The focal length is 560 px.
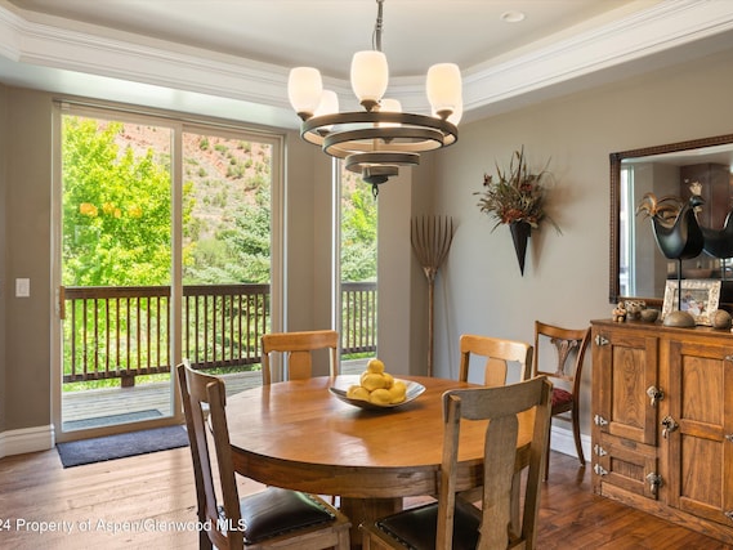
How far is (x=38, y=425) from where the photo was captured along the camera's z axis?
3.92 metres

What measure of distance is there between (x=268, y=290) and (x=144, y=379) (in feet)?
4.01

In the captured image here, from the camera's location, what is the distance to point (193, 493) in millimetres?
3197

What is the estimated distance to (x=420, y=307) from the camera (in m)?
5.01

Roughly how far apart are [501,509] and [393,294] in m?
3.22

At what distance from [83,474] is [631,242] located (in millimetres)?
3687

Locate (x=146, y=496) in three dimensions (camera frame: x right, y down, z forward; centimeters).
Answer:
(-123, 124, 315)

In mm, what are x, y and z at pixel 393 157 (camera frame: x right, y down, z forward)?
(111, -477, 2268)

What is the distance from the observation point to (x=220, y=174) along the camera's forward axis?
4647 millimetres

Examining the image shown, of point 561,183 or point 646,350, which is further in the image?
point 561,183

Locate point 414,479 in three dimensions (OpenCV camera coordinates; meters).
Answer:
(0.14, 0.60, 1.63)

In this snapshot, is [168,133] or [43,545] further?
[168,133]

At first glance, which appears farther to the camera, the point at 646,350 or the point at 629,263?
the point at 629,263

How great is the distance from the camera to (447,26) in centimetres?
336

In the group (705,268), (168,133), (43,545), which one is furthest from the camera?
(168,133)

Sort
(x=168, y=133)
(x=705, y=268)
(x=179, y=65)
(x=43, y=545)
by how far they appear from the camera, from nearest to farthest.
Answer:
(x=43, y=545) → (x=705, y=268) → (x=179, y=65) → (x=168, y=133)

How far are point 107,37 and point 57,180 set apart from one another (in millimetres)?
1132

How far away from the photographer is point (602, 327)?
3176 mm

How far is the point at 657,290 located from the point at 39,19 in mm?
3991

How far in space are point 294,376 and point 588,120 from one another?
102 inches

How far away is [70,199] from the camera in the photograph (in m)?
4.10

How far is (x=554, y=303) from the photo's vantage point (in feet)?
13.0

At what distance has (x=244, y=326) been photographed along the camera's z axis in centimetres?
484
